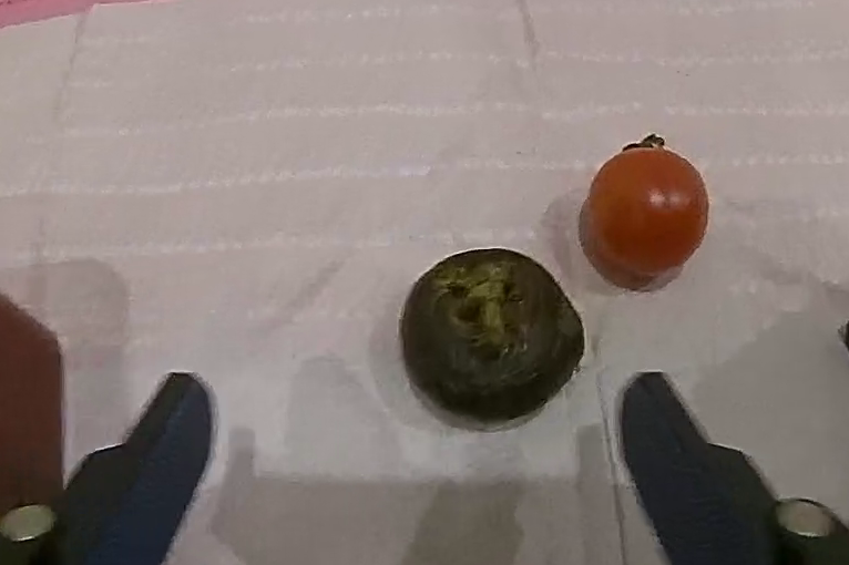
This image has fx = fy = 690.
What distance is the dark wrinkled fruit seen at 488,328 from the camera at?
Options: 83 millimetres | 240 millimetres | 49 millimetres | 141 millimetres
141 millimetres

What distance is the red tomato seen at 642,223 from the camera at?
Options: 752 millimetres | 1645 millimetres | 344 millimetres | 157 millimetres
157 millimetres

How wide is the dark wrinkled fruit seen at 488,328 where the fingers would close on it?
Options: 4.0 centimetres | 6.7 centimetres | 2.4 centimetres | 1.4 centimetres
4.0 centimetres

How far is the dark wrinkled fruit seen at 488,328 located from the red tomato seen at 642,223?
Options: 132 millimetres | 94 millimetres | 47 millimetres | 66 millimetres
47 millimetres

